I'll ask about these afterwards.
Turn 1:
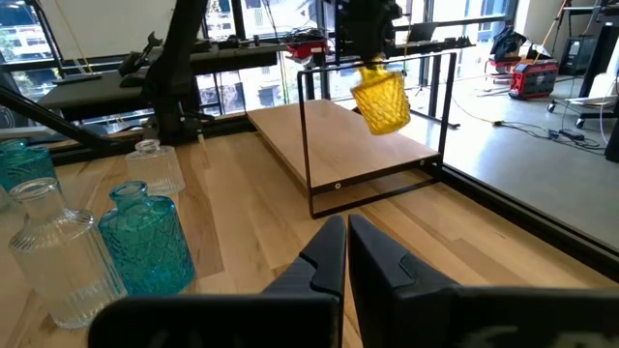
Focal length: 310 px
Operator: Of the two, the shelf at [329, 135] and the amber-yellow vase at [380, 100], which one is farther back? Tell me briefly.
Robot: The shelf, I'd say.
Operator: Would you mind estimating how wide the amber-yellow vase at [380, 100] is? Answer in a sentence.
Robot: I'd say 2.6 inches.
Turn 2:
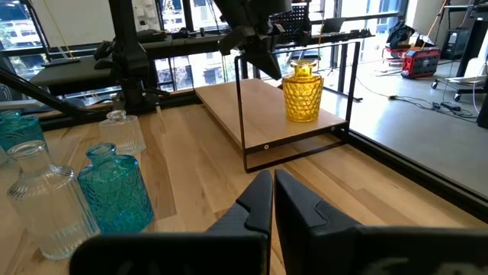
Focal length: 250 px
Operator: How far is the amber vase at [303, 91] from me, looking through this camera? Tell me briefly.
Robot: 17.0 inches.
